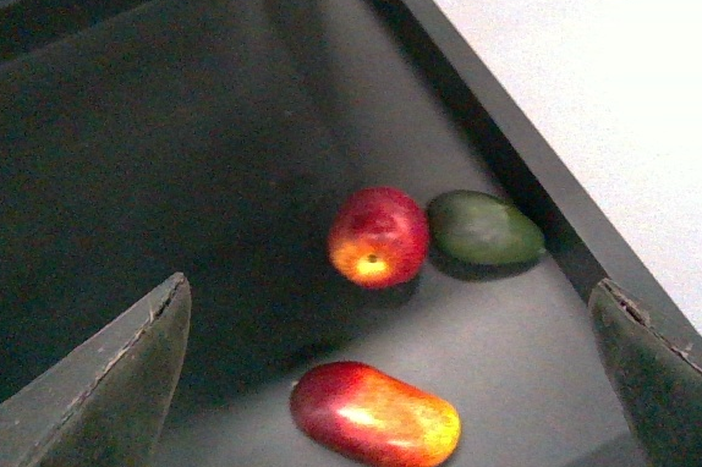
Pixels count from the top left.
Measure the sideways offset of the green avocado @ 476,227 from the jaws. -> 8.9 centimeters right.
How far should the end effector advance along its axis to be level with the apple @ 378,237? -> 21.8 centimeters.
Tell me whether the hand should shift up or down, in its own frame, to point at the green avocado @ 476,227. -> Down.
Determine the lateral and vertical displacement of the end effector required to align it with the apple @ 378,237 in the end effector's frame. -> 1.2 centimeters right, 14.5 centimeters down.
